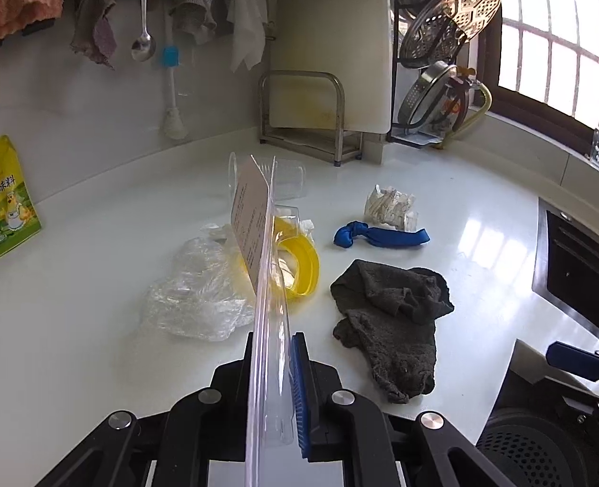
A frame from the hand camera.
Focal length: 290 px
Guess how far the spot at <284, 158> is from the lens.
54.4cm
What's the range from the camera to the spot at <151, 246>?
29.7cm
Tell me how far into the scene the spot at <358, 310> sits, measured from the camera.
21.6cm
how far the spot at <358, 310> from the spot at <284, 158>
39.8cm
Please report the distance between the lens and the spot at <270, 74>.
52.1cm
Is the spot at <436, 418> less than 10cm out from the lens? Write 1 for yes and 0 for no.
1
